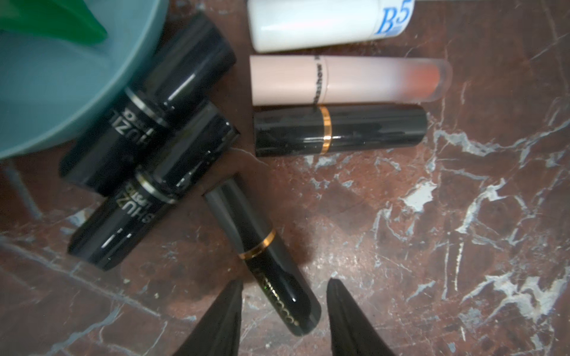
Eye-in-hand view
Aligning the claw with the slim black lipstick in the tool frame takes 10 mm left and 22 mm up.
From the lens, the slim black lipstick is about 86 mm away.
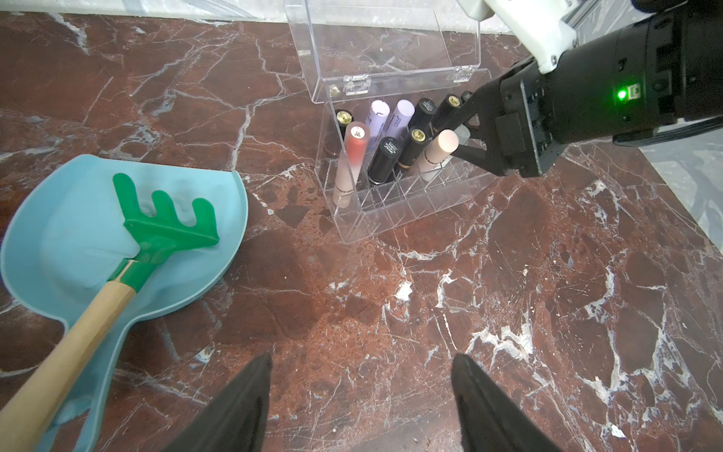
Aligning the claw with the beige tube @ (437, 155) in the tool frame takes 70 mm right and 37 mm up.
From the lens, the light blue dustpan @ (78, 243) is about 193 mm away.
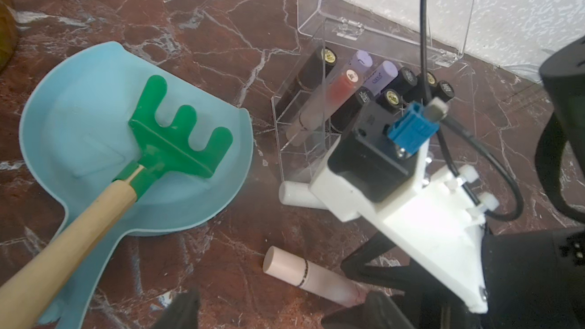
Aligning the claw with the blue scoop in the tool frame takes 152 mm left and 8 mm up.
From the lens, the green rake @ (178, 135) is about 220 mm away.
